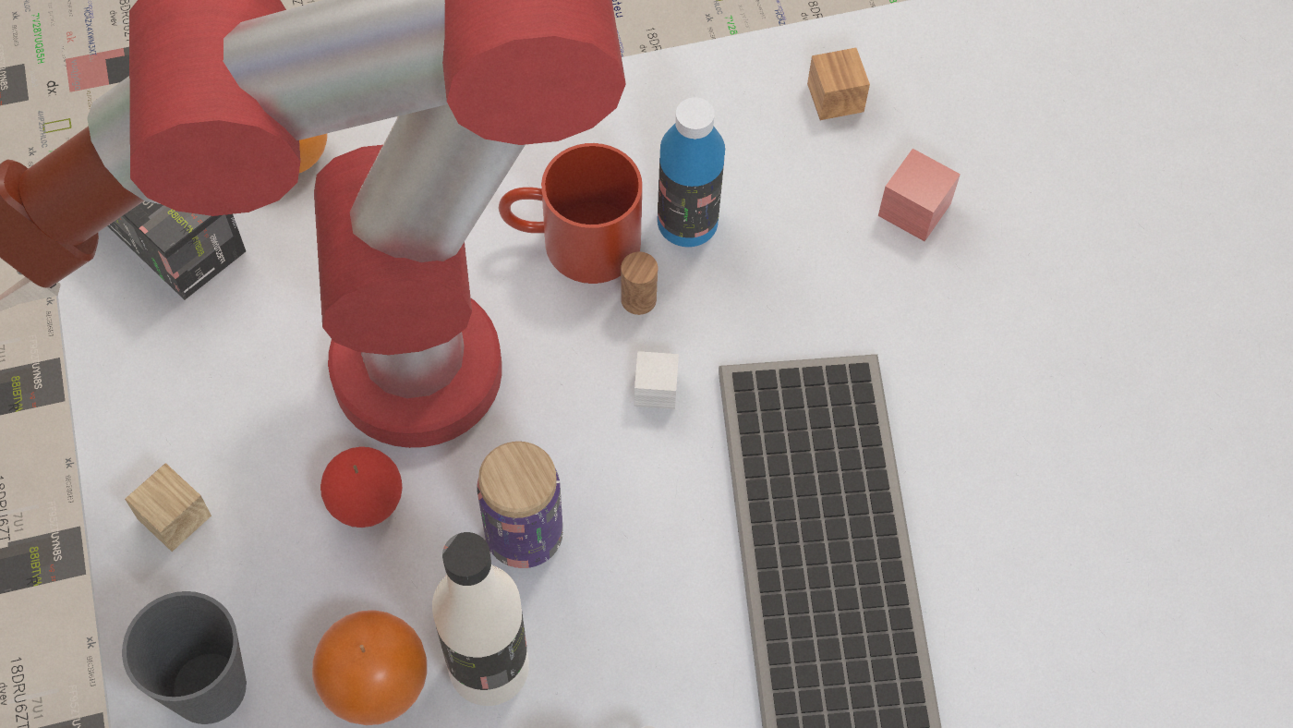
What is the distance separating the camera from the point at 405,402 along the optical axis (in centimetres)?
138.0

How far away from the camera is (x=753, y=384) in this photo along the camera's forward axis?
1.41 m

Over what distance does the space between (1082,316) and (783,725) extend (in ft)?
1.45

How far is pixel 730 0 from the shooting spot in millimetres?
2588

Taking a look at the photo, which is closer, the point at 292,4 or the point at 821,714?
the point at 821,714

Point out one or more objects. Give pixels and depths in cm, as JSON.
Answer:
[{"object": "cylinder", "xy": [638, 283], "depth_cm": 141.4}, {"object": "bottle", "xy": [691, 175], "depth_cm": 139.5}]

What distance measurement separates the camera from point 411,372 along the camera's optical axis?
1345mm

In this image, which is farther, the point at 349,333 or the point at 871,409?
the point at 871,409

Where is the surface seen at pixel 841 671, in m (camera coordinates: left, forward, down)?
(-0.145, 1.304, 0.227)

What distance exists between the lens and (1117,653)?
133.1 cm

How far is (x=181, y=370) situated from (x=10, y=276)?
41.13 inches

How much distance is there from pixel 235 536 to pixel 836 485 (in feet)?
1.54

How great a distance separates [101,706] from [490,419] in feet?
3.03

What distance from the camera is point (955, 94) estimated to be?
156.8 cm

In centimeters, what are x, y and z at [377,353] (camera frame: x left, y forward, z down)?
(19.5, 127.5, -0.8)

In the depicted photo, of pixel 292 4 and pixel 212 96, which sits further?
pixel 292 4

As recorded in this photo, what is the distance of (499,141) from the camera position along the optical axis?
1.09 metres

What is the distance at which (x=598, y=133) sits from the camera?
1.54 meters
